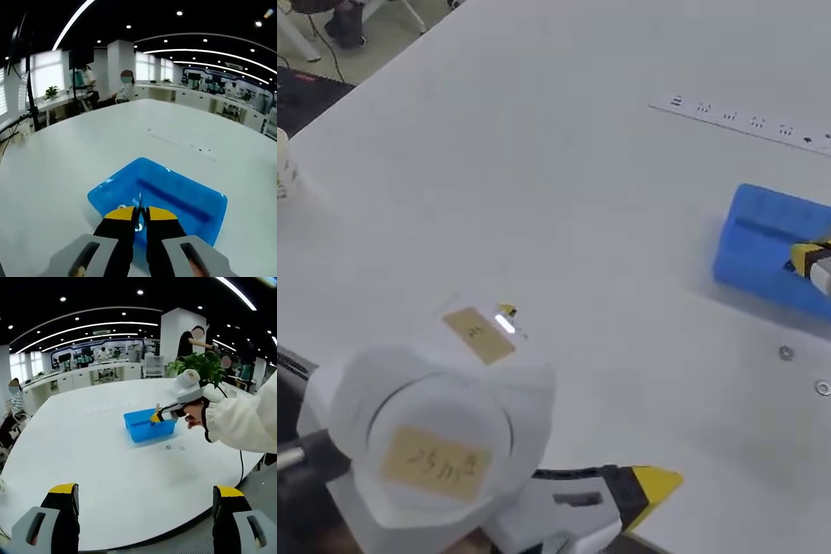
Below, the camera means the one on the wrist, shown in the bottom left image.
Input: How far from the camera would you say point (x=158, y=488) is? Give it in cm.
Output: Looks like 25 cm.
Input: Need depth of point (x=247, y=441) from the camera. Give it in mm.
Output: It's roughly 164 mm from the lens.
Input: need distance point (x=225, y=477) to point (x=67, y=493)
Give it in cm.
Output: roughly 36 cm
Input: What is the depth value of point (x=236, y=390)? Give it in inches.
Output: It's roughly 44 in from the lens.
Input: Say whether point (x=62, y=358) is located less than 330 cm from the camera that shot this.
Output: no
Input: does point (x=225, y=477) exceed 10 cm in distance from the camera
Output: yes
